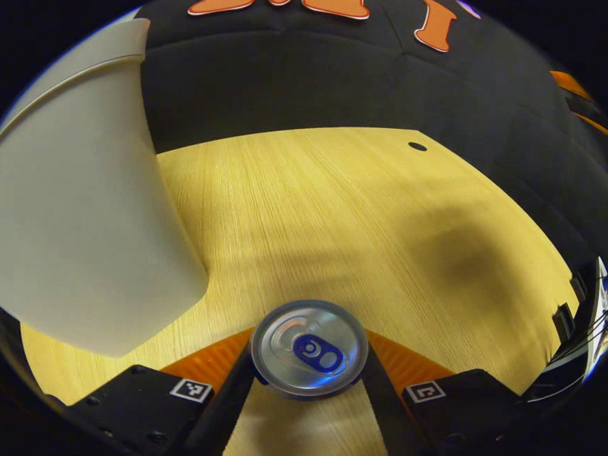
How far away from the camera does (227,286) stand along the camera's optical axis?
24.1cm

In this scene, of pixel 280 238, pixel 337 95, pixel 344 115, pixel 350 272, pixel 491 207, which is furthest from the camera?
pixel 344 115

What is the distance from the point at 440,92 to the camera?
0.50 m

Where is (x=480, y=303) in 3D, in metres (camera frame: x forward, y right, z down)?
(0.221, 0.245, 0.113)

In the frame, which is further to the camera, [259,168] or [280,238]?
[259,168]

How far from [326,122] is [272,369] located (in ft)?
2.12

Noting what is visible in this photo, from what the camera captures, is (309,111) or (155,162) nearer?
(155,162)

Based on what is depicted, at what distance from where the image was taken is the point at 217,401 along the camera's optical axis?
0.06 metres

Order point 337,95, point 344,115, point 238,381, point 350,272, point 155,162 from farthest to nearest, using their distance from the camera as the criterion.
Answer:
point 344,115 → point 337,95 → point 350,272 → point 155,162 → point 238,381

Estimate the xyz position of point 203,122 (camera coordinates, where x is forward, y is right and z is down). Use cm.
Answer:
(44.5, -23.9, -29.2)

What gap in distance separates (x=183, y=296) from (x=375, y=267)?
22.8 cm

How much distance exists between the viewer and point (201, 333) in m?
0.20

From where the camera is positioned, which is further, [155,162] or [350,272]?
[350,272]

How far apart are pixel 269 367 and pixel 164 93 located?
0.56 metres

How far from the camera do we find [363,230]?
31.3 cm

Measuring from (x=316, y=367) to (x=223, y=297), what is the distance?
0.17 m

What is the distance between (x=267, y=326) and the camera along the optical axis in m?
0.11

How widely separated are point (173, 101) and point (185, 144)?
150 mm

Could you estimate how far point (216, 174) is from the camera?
0.41 metres

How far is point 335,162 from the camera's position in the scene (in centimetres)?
44.6

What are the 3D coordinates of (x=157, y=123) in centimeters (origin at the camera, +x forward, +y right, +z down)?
(39.2, -34.2, -28.6)

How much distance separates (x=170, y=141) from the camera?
0.46m

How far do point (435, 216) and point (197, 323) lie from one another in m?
0.40
